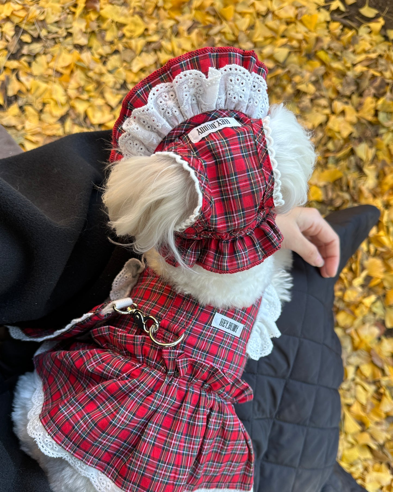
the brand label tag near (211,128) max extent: 36 millimetres
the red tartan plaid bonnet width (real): 118 millimetres
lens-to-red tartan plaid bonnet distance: 315 millimetres
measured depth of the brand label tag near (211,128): 320 millimetres
